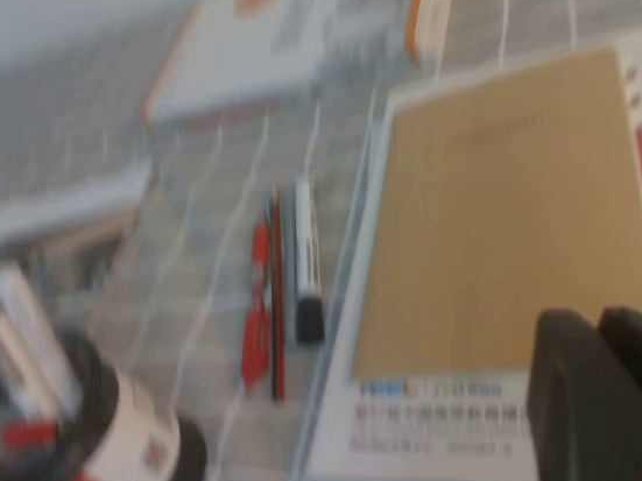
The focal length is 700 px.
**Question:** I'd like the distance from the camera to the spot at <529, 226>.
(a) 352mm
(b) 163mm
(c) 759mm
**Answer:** a

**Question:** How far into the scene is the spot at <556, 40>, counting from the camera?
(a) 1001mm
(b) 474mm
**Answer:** b

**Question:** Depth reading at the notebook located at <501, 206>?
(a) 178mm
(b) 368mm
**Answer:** b

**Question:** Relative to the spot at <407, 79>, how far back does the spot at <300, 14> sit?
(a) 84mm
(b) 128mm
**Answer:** a

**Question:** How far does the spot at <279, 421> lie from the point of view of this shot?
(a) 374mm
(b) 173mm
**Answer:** a

